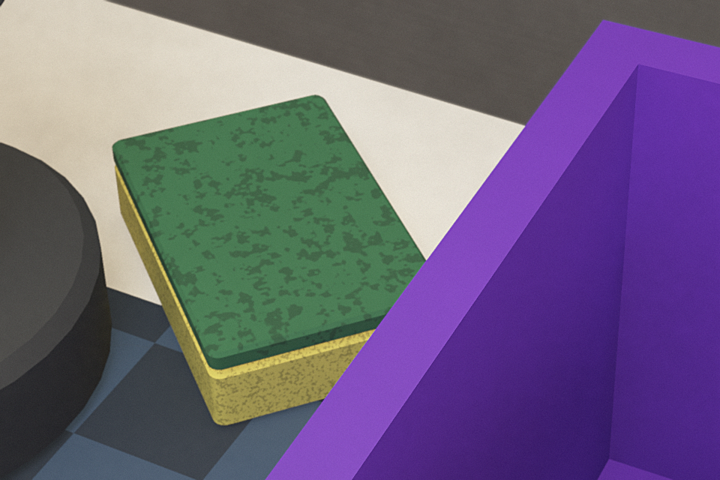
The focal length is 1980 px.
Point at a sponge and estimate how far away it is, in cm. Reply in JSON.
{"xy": [264, 250], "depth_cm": 51.8}
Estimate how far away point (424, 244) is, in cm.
56.0
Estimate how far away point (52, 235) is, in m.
0.511
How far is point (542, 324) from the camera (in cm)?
40.1
